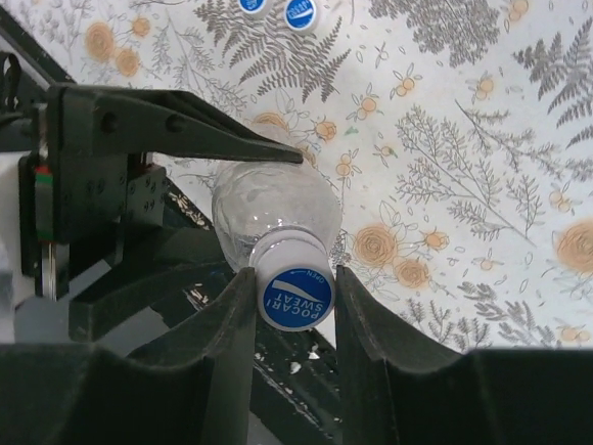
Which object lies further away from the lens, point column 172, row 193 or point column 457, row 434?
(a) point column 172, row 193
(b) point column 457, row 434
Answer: a
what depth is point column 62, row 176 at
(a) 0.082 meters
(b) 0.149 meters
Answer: b
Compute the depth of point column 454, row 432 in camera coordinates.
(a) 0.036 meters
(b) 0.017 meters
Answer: a
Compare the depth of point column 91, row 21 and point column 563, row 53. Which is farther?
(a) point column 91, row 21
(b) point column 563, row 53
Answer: a
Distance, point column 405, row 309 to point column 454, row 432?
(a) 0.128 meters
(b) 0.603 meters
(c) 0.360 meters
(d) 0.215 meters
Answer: c
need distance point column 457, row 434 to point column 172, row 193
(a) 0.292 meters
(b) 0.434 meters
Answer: b
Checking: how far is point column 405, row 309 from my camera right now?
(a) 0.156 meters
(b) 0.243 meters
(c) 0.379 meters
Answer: c
